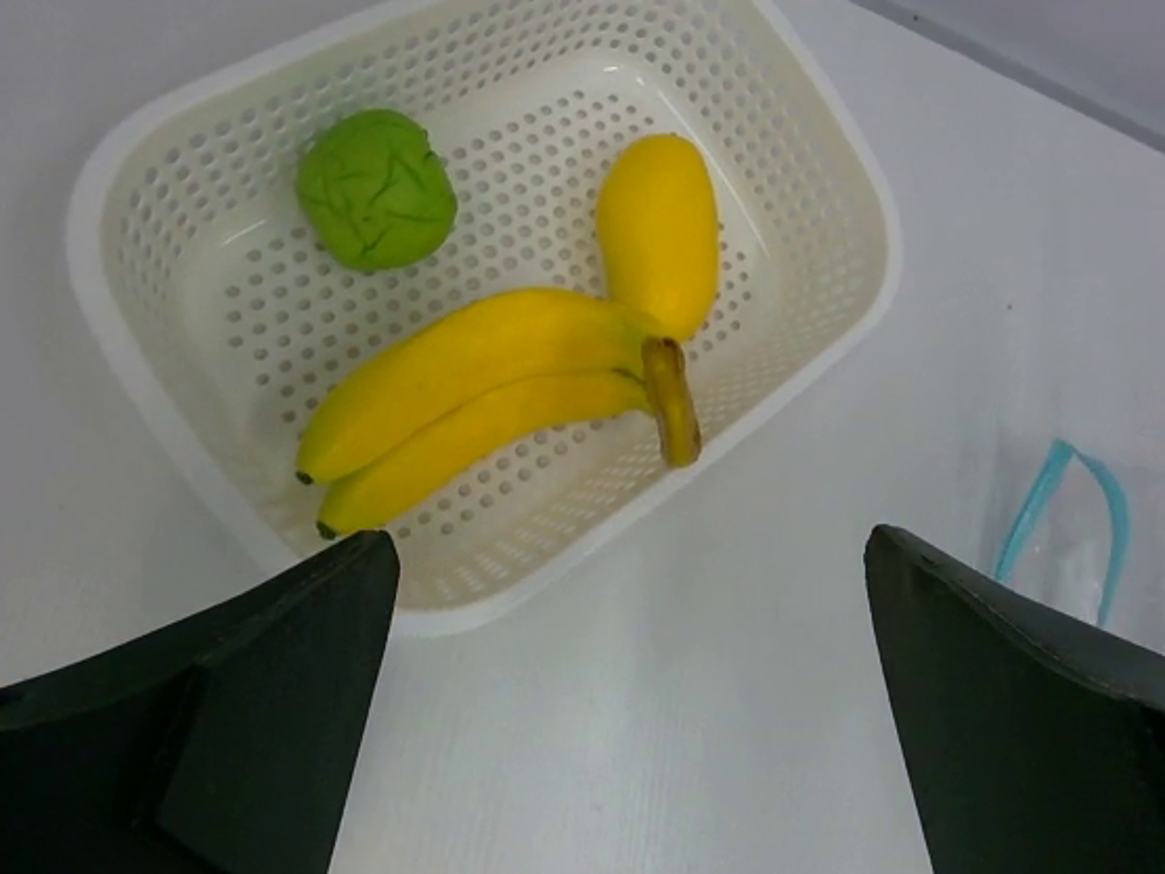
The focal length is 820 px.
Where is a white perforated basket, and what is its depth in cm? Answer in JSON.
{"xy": [554, 55], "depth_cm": 45.7}
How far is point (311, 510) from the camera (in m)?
0.370
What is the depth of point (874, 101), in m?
0.559
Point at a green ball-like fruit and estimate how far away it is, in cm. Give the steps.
Position in the image: (376, 198)
Opposite edges: (340, 122), (410, 263)
Apparent size = √((410 - 340)² + (263 - 122)²) = 157 px
Real size ≈ 6.7 cm
Distance = focal length · real size / apparent size = 820 · 6.7 / 157 = 35.0 cm
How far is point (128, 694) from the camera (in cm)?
7.7
